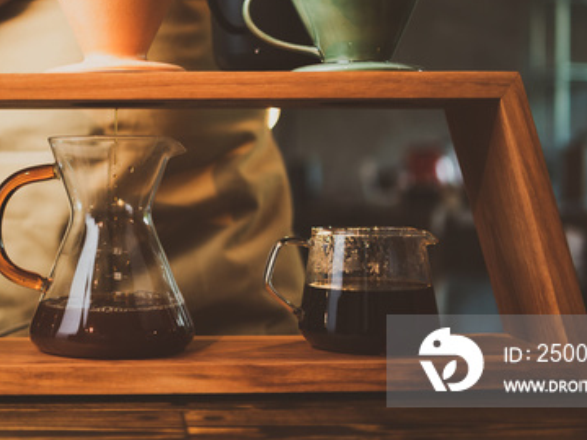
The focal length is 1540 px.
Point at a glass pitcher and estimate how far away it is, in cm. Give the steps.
Location: (101, 253)
Edges: (88, 136), (113, 357)
Apparent size = √((113 − 88)² + (357 − 136)²) = 222 px
True size ≈ 16.2 cm
Distance = focal length × true size / apparent size = 1540 × 16.2 / 222 = 112.4 cm
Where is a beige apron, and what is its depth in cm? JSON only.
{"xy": [35, 33], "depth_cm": 138.1}
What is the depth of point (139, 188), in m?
1.13
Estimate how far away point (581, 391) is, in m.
1.08
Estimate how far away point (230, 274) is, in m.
1.37
